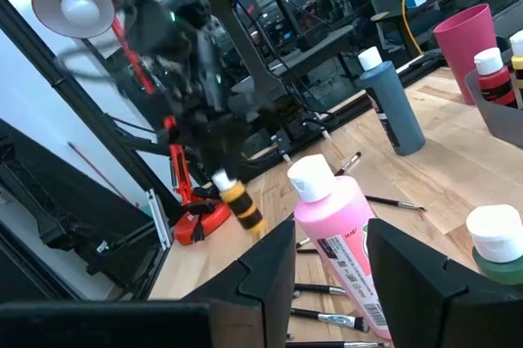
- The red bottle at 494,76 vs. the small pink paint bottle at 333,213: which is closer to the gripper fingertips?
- The small pink paint bottle
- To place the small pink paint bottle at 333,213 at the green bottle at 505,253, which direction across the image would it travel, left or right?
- Right
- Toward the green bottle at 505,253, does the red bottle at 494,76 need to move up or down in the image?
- Down
